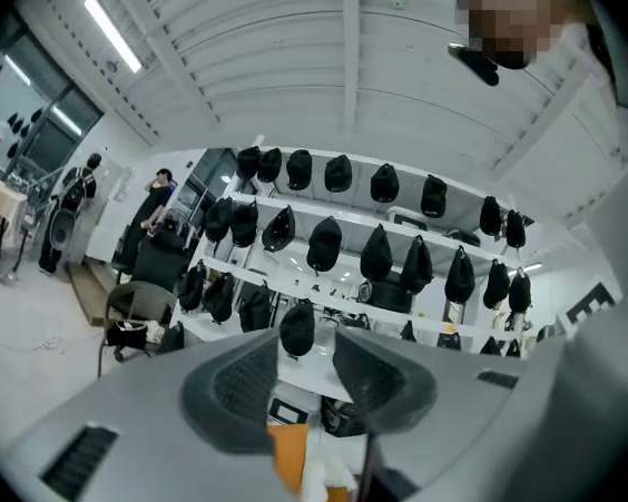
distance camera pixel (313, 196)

Estimated at 1.540 meters.

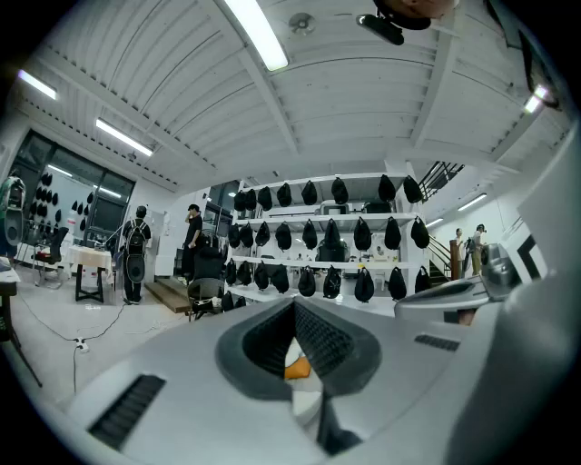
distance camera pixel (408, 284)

Estimated at 1.219 meters.

